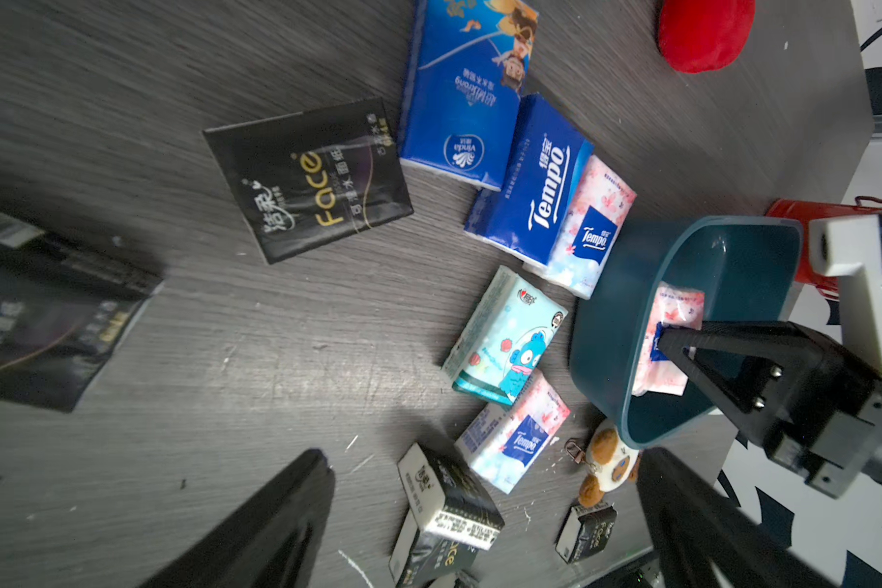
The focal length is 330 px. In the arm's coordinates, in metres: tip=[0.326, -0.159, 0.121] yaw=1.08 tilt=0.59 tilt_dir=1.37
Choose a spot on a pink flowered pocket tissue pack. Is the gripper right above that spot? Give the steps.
Pink flowered pocket tissue pack: pixel (674, 309)
Spot straight below the gripper: (374, 330)
Gap right in the picture ~ 0.182 m
Gap up in the picture ~ -0.007 m (as if seen from straight overhead; perspective puts the point's pixel above the landing spot)
Picture right, in the arm's axes = (cos(yaw), sin(yaw)) = (cos(1.08), sin(1.08)) = (0.471, 0.882)
Picture up, in the arm's axes = (-sin(yaw), cos(yaw)) = (-0.882, 0.471)
Move = gap right * picture right + gap up * picture up = 0.182 * (0.471, 0.882) + (-0.007) * (-0.882, 0.471) = (0.092, 0.157) m
Goal = tip + move = (0.326, -0.159) + (0.092, 0.157) = (0.418, -0.002) m
Distance to move = sqrt(0.092**2 + 0.157**2) = 0.182 m
Lined up (within 0.02 m)? 0.182 >= 0.02, so no
